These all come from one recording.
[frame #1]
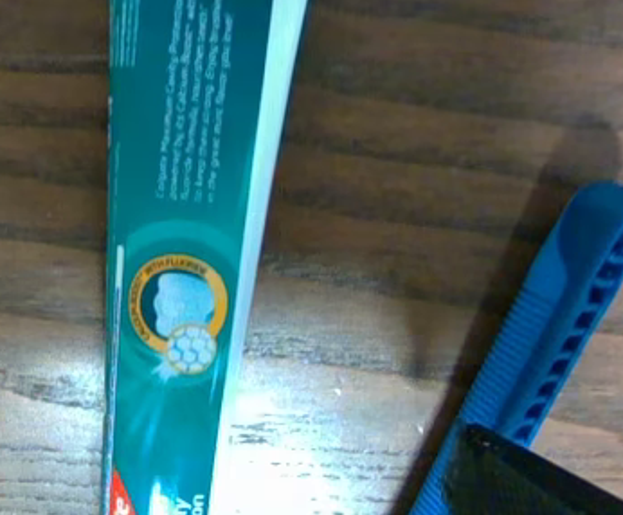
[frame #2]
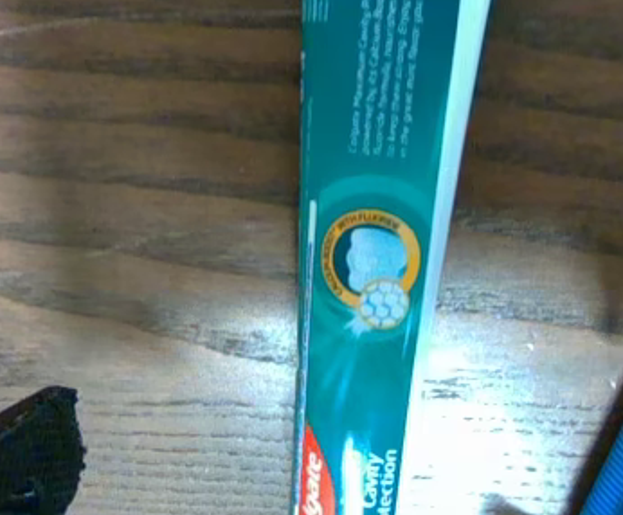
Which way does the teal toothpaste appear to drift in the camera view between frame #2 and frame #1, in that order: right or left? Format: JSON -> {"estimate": "left"}
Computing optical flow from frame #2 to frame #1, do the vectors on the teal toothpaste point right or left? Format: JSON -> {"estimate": "left"}
